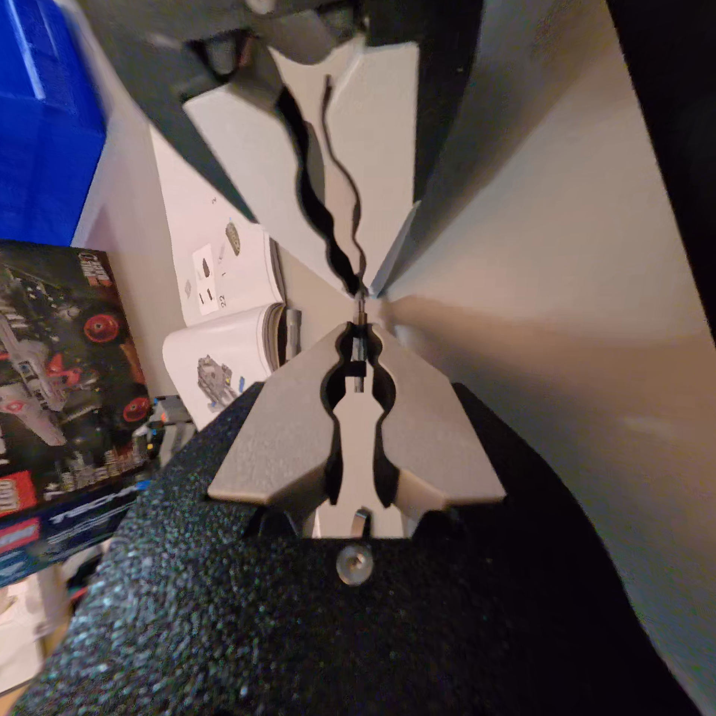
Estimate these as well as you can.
Q1. Could you estimate how far the spot at <96, 296> is from the camera?
a) 0.337 m b) 0.587 m
A1. a) 0.337 m

Q2. Could you estimate how far the spot at <578, 204> is from the camera?
a) 0.213 m b) 0.113 m c) 0.753 m d) 0.401 m
A2. b) 0.113 m

Q3. Could you estimate how far the spot at <429, 305> is from the camera?
a) 0.663 m b) 0.151 m c) 0.316 m
A3. b) 0.151 m

